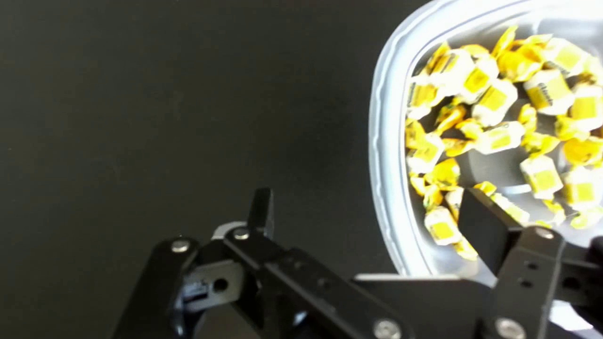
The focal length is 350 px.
Q: What depth would a depth sensor at the camera report for pixel (232, 185)? Give it in m. Reply in plain English.
A: Along the camera's viewing axis, pixel (232, 185) is 0.23 meters out.
Q: I want to know how far pixel (345, 136) is from pixel (203, 112). Give it in m. Reply in plain English.
A: The actual distance between pixel (345, 136) and pixel (203, 112) is close to 0.09 meters.
Q: Is pixel (203, 112) more in the foreground than pixel (405, 299)? Return a boolean.
A: false
Q: I want to know how far pixel (348, 262) is from the camera. Give it in m. Reply in plain English.
A: Looking through the camera, pixel (348, 262) is about 0.24 meters away.
Q: Give me the depth of pixel (345, 136). Give it in m. Reply in plain English.
A: From where the picture was taken, pixel (345, 136) is about 0.22 meters away.
Q: Say the depth of pixel (550, 23). Give it in m. Reply in plain English.
A: In this image, the depth of pixel (550, 23) is roughly 0.18 meters.
